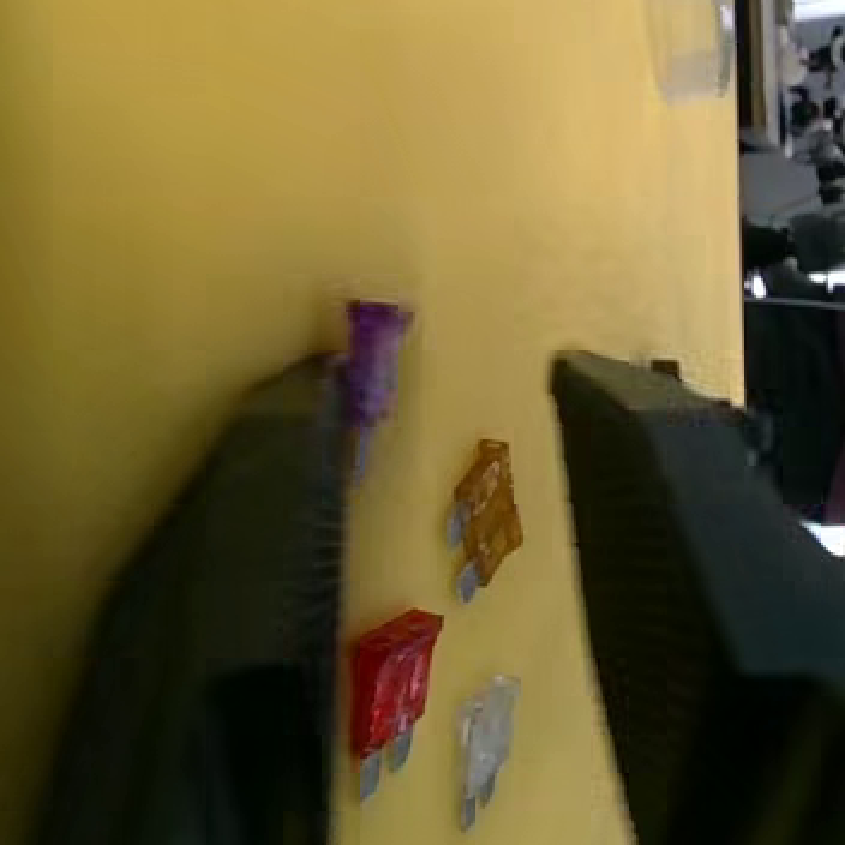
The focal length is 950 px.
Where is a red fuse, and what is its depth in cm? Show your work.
Pixel: (390, 658)
Opposite edges: (363, 798), (402, 614)
Size in the image = √((402 - 363)² + (798 - 614)²) = 188 px
True size ≈ 2.1 cm
Depth = focal length · true size / size in the image = 950 · 2.1 / 188 = 10.6 cm
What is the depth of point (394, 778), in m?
0.113
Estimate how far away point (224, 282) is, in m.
0.084
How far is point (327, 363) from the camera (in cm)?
9.6
